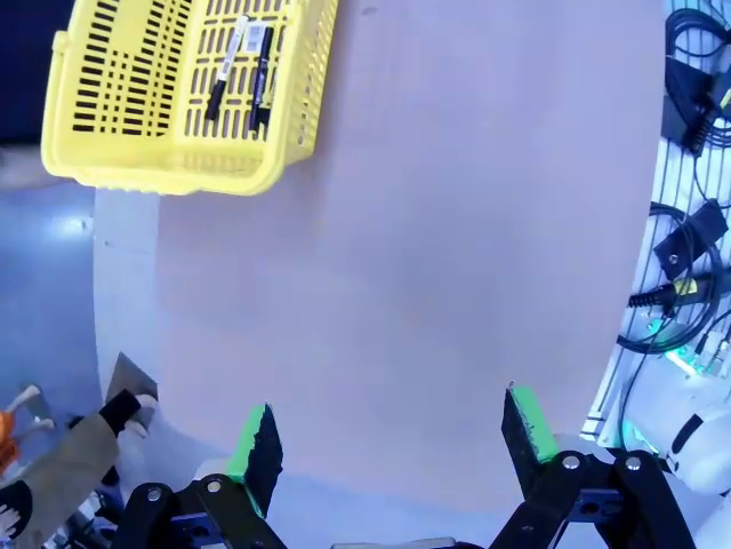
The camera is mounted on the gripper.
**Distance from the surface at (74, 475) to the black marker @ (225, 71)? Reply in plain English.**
About 60.7 in, straight-line.

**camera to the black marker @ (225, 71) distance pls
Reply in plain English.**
About 16.7 in from the camera.

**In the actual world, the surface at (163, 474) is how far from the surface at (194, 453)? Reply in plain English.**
Roughly 12.5 in.

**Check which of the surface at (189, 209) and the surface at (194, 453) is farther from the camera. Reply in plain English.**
the surface at (194, 453)

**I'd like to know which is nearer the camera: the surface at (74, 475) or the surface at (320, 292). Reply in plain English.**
That would be the surface at (320, 292).

